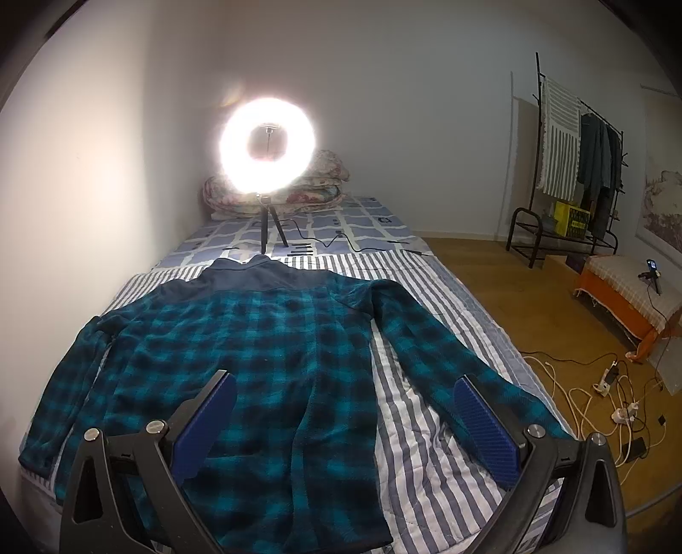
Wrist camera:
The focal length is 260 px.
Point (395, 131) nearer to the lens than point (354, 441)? No.
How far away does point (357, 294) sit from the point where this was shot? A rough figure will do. 55 cm.
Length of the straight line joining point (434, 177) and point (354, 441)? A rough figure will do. 197 cm.
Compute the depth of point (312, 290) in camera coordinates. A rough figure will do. 60 cm.
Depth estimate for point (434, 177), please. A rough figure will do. 179 cm.
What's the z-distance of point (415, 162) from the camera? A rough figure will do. 172 cm.
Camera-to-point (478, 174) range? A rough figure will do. 179 cm.
